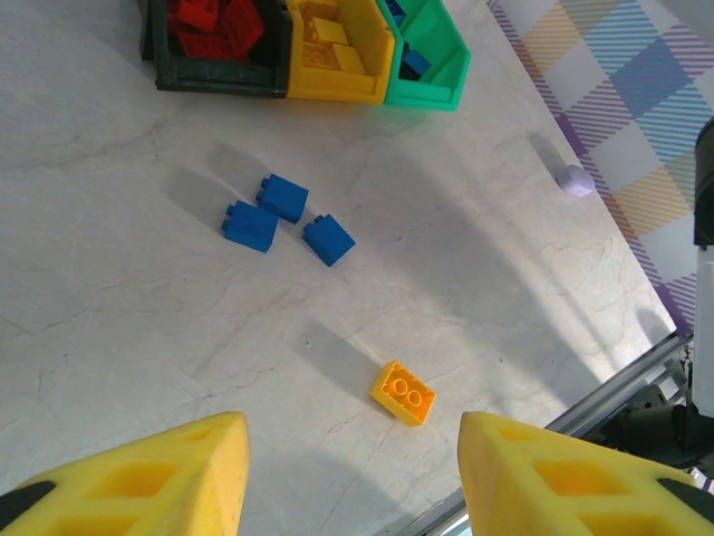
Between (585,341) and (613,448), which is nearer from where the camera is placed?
(613,448)

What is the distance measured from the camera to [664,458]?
1.465ft

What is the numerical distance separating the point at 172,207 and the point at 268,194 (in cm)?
8.1

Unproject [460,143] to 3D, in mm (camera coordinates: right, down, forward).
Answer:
(147, -168, 584)

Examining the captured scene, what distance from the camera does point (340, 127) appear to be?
48.8cm

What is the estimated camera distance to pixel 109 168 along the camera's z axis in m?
0.345

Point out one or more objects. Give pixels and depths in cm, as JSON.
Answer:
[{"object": "yellow lego", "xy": [402, 391], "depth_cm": 36.9}]

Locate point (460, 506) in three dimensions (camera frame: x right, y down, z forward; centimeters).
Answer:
(9.3, 20.1, 36.9)

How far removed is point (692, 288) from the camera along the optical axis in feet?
2.295

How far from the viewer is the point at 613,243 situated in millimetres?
671

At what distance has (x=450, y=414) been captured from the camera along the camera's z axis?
40.5 cm

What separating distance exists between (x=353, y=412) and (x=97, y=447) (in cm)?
18.3

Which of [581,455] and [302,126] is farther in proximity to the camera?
[302,126]

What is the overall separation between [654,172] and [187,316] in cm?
75.6

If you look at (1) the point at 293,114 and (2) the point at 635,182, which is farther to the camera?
(2) the point at 635,182

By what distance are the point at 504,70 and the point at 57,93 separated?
2.148ft

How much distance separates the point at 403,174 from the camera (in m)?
0.506

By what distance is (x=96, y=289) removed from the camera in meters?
0.306
